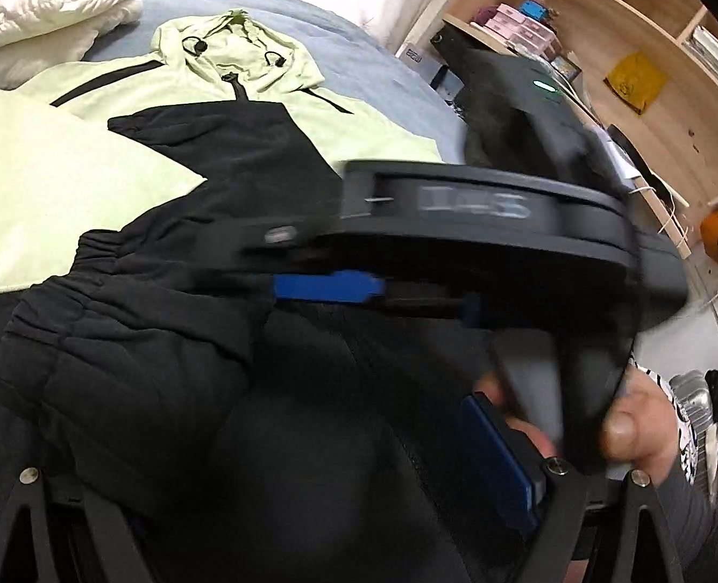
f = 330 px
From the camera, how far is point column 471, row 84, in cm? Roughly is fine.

12

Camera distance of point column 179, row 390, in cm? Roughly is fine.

10

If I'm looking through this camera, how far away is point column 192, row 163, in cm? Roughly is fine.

19

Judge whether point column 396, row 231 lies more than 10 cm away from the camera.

nope

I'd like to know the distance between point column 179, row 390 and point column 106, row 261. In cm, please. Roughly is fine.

8

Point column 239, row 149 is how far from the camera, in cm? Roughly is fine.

22

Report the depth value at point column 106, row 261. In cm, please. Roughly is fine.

13

